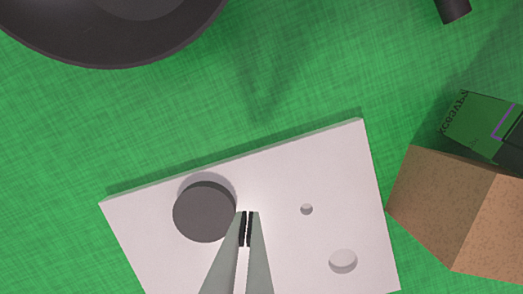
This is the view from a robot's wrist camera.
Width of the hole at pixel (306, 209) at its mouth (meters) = 0.009
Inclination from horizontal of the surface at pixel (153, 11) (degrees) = 0
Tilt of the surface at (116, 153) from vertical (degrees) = 90
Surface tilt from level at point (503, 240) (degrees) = 0
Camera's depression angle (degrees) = 77
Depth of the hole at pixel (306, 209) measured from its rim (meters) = 0.004
